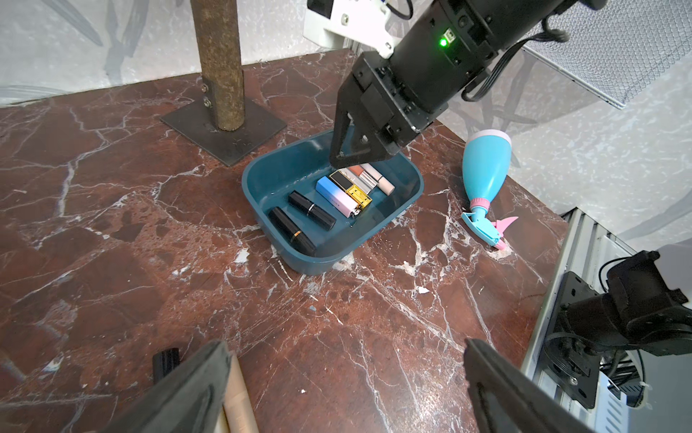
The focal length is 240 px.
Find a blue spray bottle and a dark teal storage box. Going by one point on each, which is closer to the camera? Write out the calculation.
Blue spray bottle: at (488, 146), depth ≈ 46.0 cm
Dark teal storage box: at (292, 169), depth ≈ 36.9 cm
Compare the depths: 36.9 < 46.0
Closer to the camera: dark teal storage box
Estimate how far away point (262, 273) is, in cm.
29.9
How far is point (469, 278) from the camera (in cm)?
37.7
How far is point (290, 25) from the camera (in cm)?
59.5
